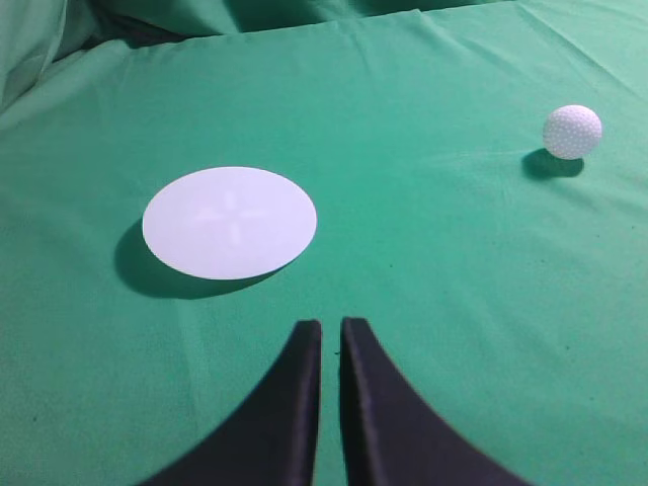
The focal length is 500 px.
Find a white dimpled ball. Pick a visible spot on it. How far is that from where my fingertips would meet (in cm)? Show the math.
Where the fingertips would meet: pixel (333, 357), depth: about 12.0 cm
White dimpled ball: pixel (572, 134), depth: about 35.1 cm
Forward = object depth - fingertip depth = 35.1 - 12.0 = 23.1 cm
Right of the fingertips: about 17.1 cm
Down from the fingertips: about -9.6 cm
Straight-line distance = sqrt(forward^2 + right^2 + down^2) = sqrt(23.1^2 + 17.1^2 + (-9.6)^2) = 30.3 cm
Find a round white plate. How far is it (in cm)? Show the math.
Pixel: (224, 223)
Edge pixels: (143, 223), (316, 223)
Size in the image = 316 - 143 = 173 px
Real size: about 11.6 cm
Distance from the camera = focal length * real size / size in the image = 500 * 11.6 / 173 = 33.5 cm
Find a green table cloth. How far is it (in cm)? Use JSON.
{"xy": [491, 258], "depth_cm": 30.7}
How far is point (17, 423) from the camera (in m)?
0.245
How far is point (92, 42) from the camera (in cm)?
65.1
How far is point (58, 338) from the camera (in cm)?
28.5
